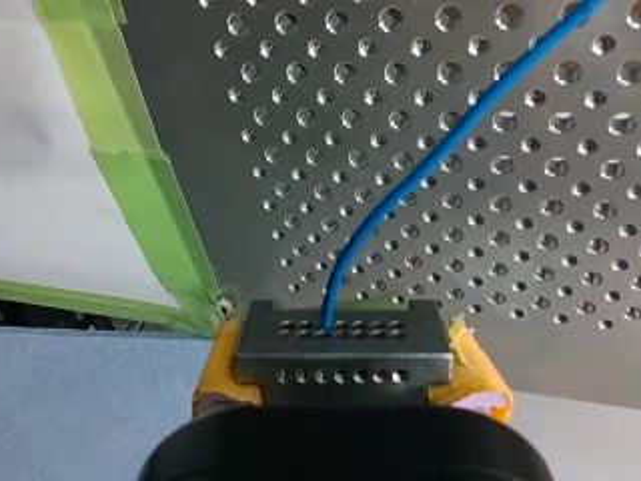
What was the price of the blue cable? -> The photo cannot show that.
The perforated table at pixel 607,249 closer than 57 cm to the lens? -> yes
Seen from the camera, which is farther off, the spot at 113,109 or the spot at 221,311? -> the spot at 221,311
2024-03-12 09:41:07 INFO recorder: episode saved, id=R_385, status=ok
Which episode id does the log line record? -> The log line records the episode id R_385.
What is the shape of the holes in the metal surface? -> Round.
What distance separates the spot at 389,133 from the spot at 331,69? -> 3.6 cm
Kindly provide the distance between the spot at 193,89 and the perforated table at pixel 607,249. -> 19.5 cm
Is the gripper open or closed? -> Closed on a dark block.
